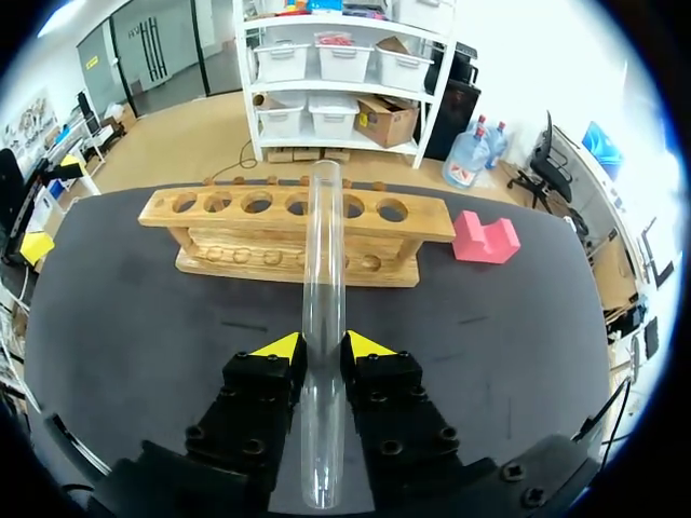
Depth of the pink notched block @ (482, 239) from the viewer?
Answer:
20.2 cm
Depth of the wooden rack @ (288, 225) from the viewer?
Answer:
13.5 cm
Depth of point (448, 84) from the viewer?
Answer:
104.5 cm
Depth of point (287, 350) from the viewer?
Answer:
9.2 cm
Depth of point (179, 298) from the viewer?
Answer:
18.7 cm
